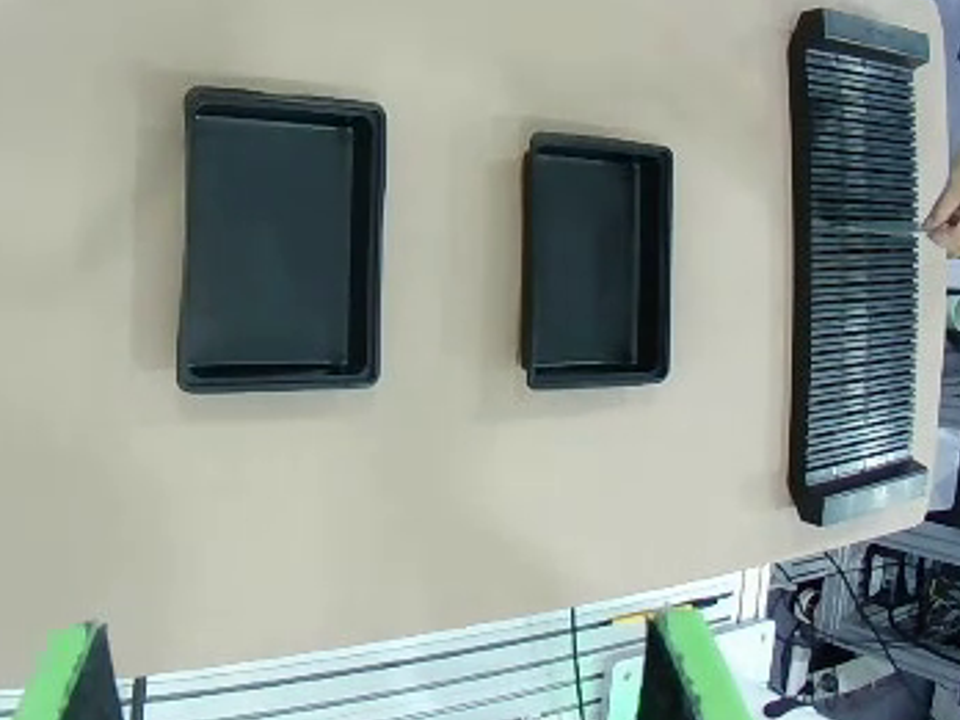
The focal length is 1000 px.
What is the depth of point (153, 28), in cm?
61.0
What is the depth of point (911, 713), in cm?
244.2
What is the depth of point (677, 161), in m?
0.80
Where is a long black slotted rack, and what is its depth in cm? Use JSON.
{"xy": [864, 296], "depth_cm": 89.2}
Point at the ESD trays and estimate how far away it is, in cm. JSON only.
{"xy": [285, 238], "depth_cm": 66.1}
